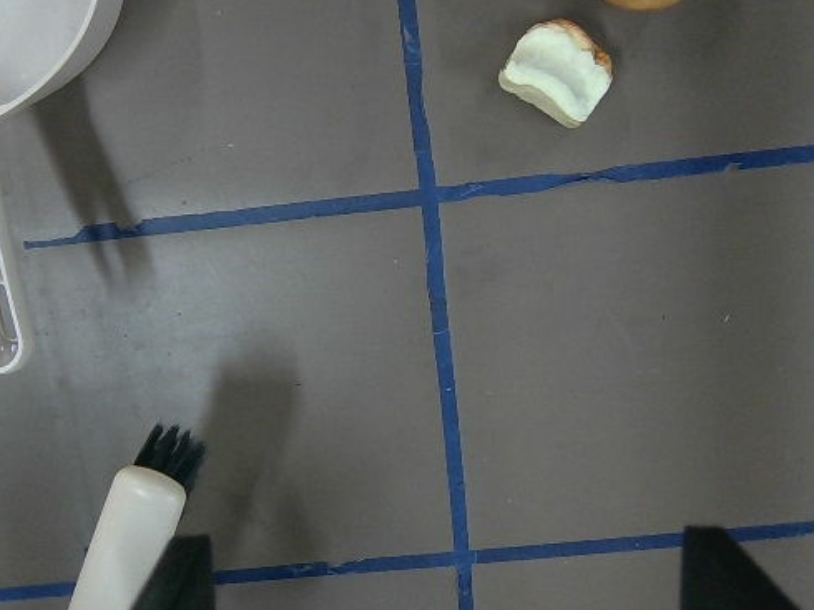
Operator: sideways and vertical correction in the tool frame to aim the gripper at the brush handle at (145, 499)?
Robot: It's 13.7 cm left and 8.8 cm down in the gripper's frame.
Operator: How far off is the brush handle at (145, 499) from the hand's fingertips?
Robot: Estimated at 28.5 cm.
